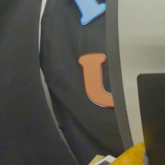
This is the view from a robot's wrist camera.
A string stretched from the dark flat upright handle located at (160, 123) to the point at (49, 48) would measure 90 cm.
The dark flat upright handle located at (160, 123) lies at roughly 9 cm from the camera.
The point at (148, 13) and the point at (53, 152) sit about 91 cm from each other.
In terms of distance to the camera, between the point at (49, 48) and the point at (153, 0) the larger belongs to the point at (49, 48).
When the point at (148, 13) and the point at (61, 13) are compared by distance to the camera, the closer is the point at (148, 13).
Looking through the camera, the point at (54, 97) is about 93 cm away.
